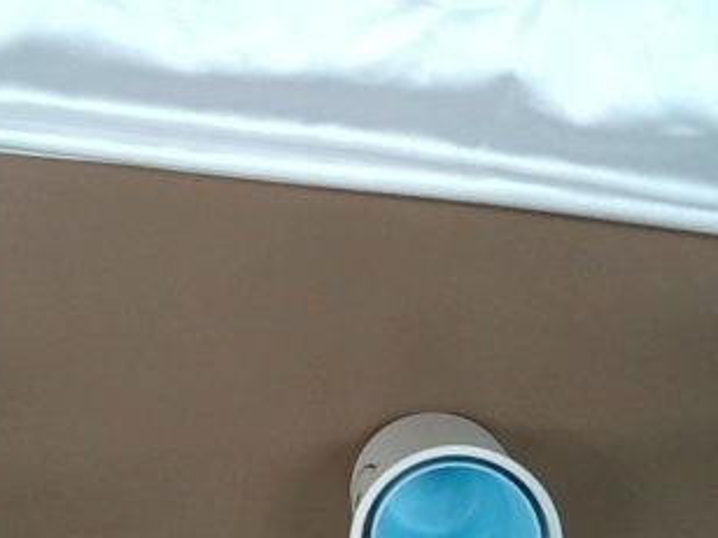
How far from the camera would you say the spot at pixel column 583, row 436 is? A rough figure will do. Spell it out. Fifty centimetres.
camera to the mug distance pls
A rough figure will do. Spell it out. Forty-one centimetres.
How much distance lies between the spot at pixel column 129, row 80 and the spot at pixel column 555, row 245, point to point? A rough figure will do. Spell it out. Twenty-four centimetres.
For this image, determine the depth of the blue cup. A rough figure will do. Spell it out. Forty-seven centimetres.
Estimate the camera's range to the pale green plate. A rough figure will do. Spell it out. Pale green plate not visible.
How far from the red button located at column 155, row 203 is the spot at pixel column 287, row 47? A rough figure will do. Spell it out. Not in this picture.
